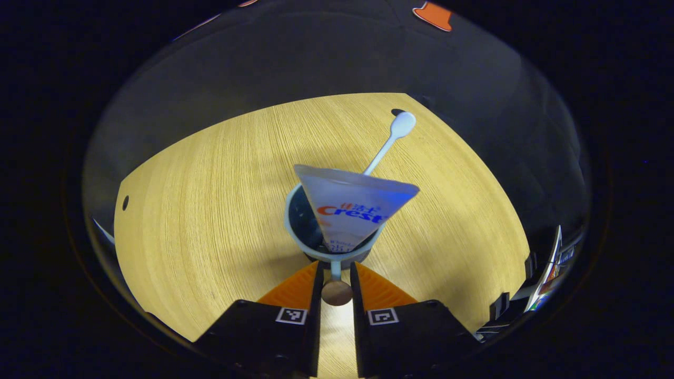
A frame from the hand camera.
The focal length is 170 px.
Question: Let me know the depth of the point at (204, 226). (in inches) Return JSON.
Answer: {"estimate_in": 10.0}

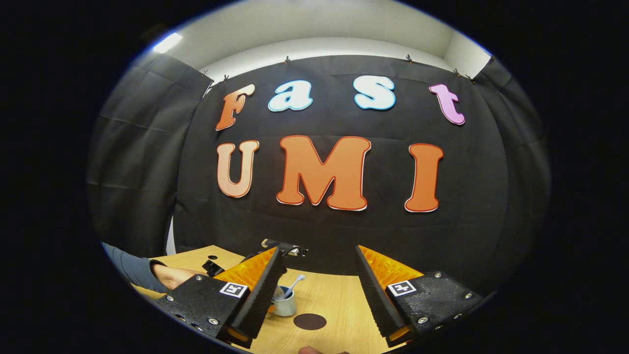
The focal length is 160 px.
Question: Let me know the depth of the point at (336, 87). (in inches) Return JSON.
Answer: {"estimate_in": 26.4}

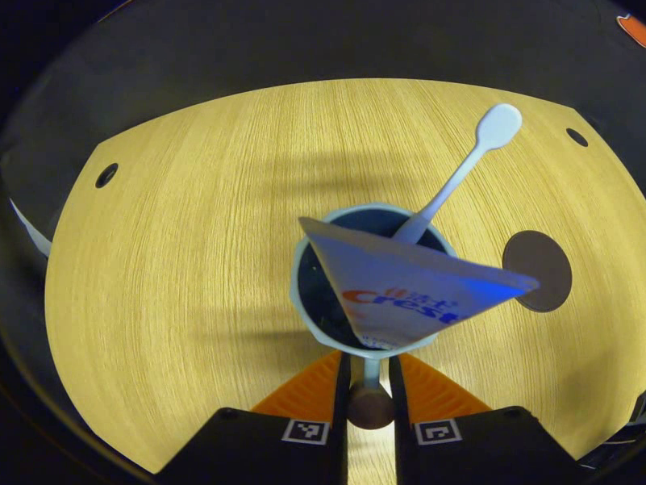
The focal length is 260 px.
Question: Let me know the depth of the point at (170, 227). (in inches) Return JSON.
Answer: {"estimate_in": 10.1}

